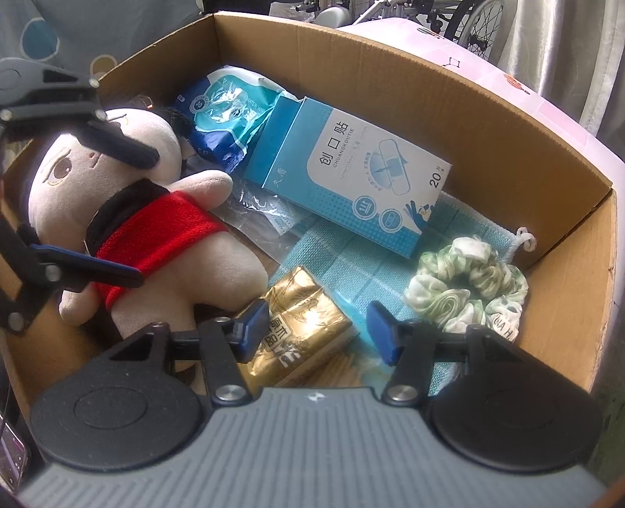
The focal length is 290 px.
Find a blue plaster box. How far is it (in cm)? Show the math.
Location: (352, 176)
Edge pixels: (335, 222), (381, 128)
Apparent size = √((381 − 335)² + (222 − 128)²) = 105 px
Physical size ≈ 7.5 cm
Distance from the camera = focal length × physical size ÷ apparent size = 290 × 7.5 ÷ 105 = 20.7 cm
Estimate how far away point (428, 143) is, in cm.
20.1
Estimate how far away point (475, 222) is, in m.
0.20
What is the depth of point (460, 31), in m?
0.69
